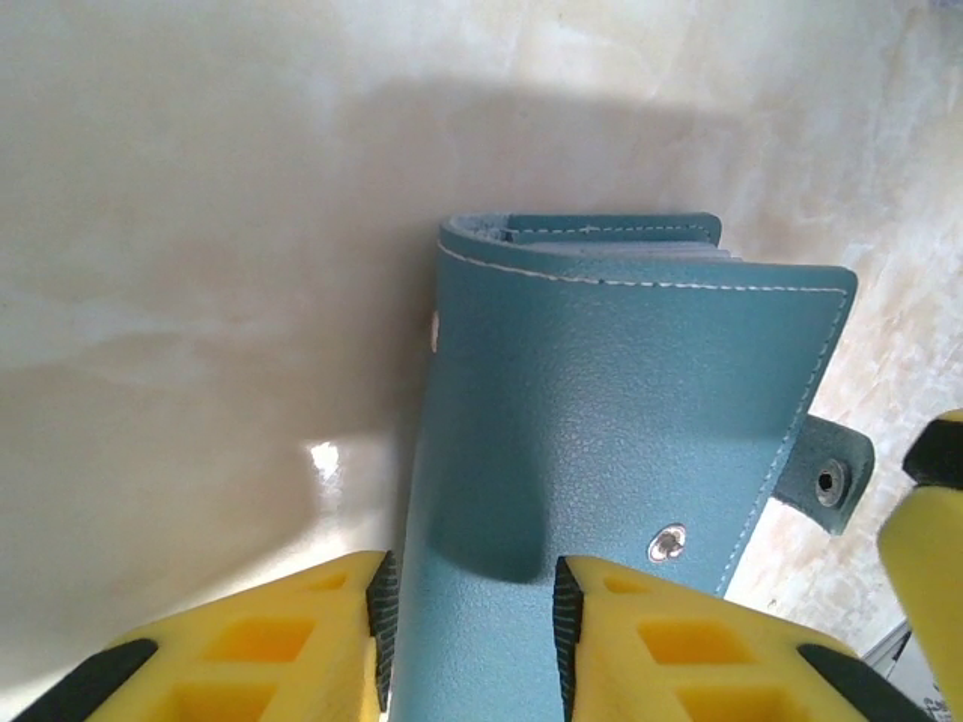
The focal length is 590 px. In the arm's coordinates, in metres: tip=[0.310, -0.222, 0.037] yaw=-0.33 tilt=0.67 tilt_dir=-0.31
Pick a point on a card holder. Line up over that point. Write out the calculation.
Card holder: at (631, 406)
Going straight down, the gripper lands at: (476, 582)
Gap right in the picture ≈ 0.022 m
Gap up in the picture ≈ 0.028 m
Picture right, in the arm's axes = (cos(yaw), sin(yaw)) = (cos(-0.33), sin(-0.33)) = (0.946, -0.324)
Picture up, in the arm's axes = (-sin(yaw), cos(yaw)) = (0.324, 0.946)
Move = gap right · picture right + gap up · picture up = 0.022 · (0.946, -0.324) + 0.028 · (0.324, 0.946) = (0.030, 0.019) m
Target = tip + move = (0.310, -0.222) + (0.030, 0.019) = (0.340, -0.203) m
Length of the move = √(0.030² + 0.019²) = 0.036 m
Already lined up (within 0.02 m)? 0.036 ≥ 0.02, so no
